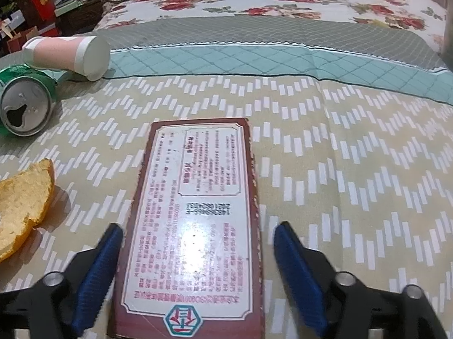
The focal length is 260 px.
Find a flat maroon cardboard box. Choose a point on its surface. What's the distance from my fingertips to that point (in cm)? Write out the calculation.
Where the fingertips would meet: at (200, 236), depth: about 12.9 cm
Flat maroon cardboard box: at (194, 227), depth: about 10.7 cm
Ahead = object depth - fingertip depth = 10.7 - 12.9 = -2.2 cm
Right of the fingertips: about -0.2 cm
Down from the fingertips: about -1.0 cm
Straight-line distance = sqrt(ahead^2 + right^2 + down^2) = sqrt((-2.2)^2 + (-0.2)^2 + (-1.0)^2) = 2.4 cm
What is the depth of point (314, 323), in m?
0.063
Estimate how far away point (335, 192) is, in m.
0.135
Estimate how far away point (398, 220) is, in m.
0.115
